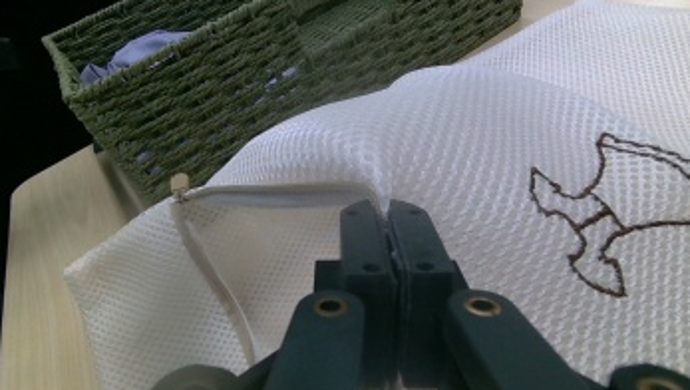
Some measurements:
Input: What's the length of the vector from the point at <384, 237> to the point at <579, 199>? In inches, please.
Output: 4.8 inches
Input: Is it more than 7 inches from the camera to the point at <561, 40>?
Output: yes
Input: What depth does the camera see the point at <579, 199> at? In inches, please.
Output: 7.0 inches
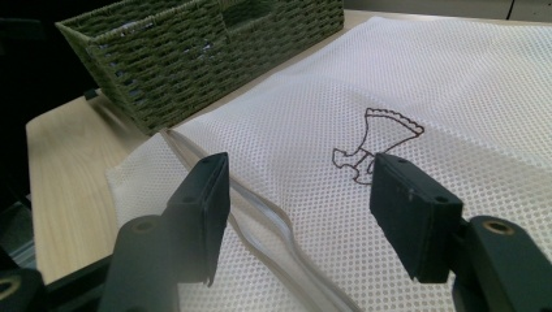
Input: What's the length of the vector from the point at <234, 239> to the point at <289, 274>? In inches, please.
Output: 2.0 inches
Input: Is it more than 20 inches from the camera to the point at <412, 121>?
Output: no
Input: What depth does the camera see the point at <263, 178> at? In inches, please.
Output: 9.0 inches
